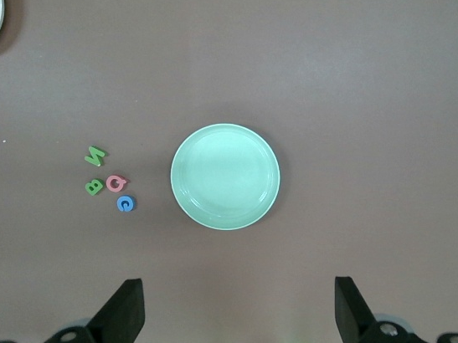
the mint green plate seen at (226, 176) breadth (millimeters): 198
